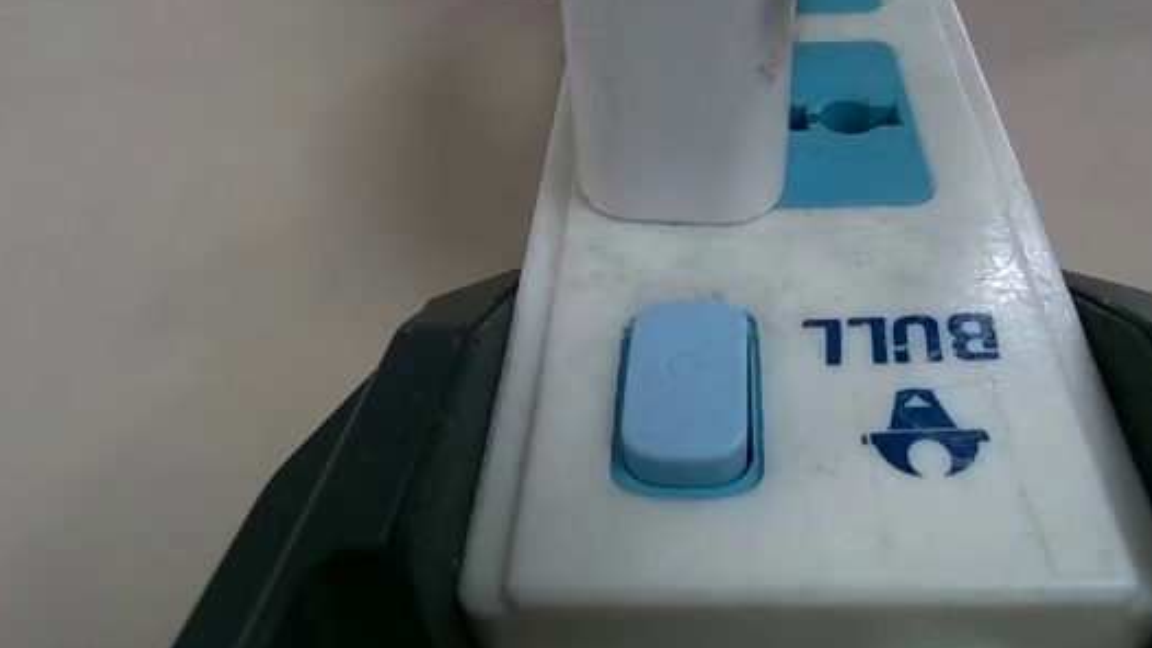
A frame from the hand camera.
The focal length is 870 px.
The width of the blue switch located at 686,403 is one centimetre.
